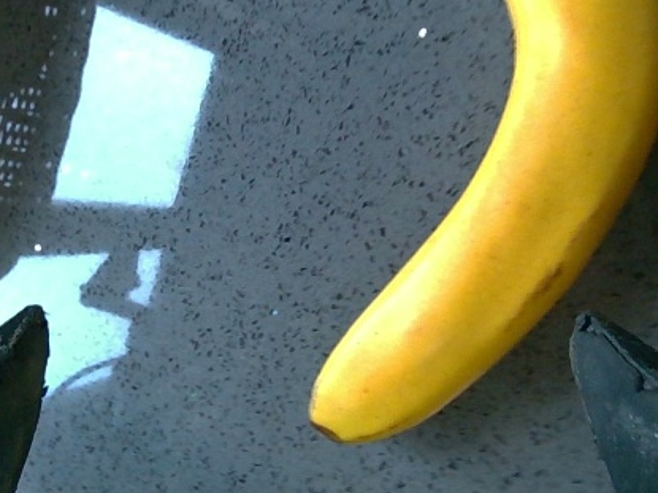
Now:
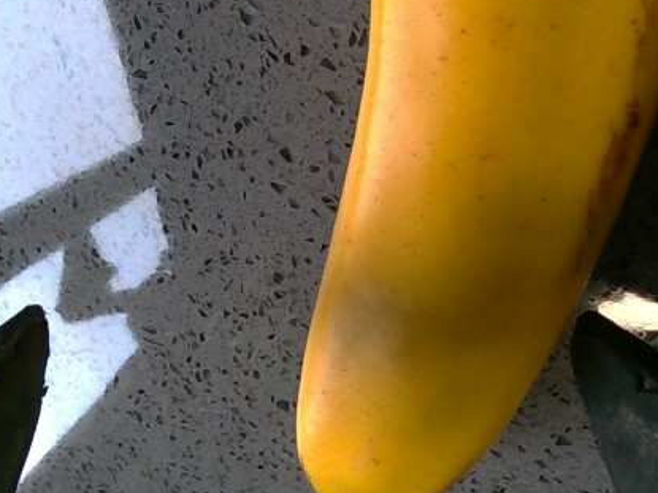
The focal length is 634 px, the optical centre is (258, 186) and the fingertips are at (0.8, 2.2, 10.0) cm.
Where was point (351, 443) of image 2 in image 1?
[357, 375]
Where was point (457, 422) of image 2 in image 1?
[418, 383]
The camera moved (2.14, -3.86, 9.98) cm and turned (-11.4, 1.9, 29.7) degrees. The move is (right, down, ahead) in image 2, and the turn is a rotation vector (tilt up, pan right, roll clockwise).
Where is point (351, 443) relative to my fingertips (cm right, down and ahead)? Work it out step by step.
Match in image 1: (357, 375)
Lens distortion: small
Corrected for the turn = (357, 375) rotated by (11.4, -1.9, -29.7) degrees = (380, 183)
Shift in y = 183 - 443 = -260 px
Pixels from centre = 183 - 186 = -3 px
Depth = (focal length · move down - pixels from centre · move ahead) / shift = (634 · (-3.86) - (-3) · 9.98) / (-260) = (-2447.24 - (-29.94)) / (-260) = -2417.3 / (-260) = 9.3 cm
Right of the camera = (x - centre x) · depth / focal length = (351 - 258) · 9.3 / 634 = 1.4 cm
Down from the camera = (y - centre y) · depth / focal length = (443 - 186) · 9.3 / 634 = 3.8 cm
Offset = (right, down, depth) - fingertips = (1.4, 3.8, 9.3) - (0.8, 2.2, 10.0) = (0.6, 1.6, -0.7) cm
Between the fingers? yes
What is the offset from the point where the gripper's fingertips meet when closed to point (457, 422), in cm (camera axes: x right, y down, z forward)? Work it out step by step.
Match in image 1: (418, 383)
Lens distortion: small
Corrected for the turn = (418, 383) rotated by (11.4, -1.9, -29.7) degrees = (435, 161)
Shift in y = 161 - 422 = -261 px
Pixels from centre = 161 - 186 = -25 px
Depth = (focal length · move down - pixels from centre · move ahead) / shift = (634 · (-3.86) - (-25) · 9.98) / (-261) = (-2447.24 - (-249.5)) / (-261) = -2197.74 / (-261) = 8.4 cm
Right of the camera = (x - centre x) · depth / focal length = (457 - 258) · 8.4 / 634 = 2.6 cm
Down from the camera = (y - centre y) · depth / focal length = (422 - 186) · 8.4 / 634 = 3.1 cm
Offset = (right, down, depth) - fingertips = (2.6, 3.1, 8.4) - (0.8, 2.2, 10.0) = (1.8, 0.9, -1.6) cm
Between the fingers? yes
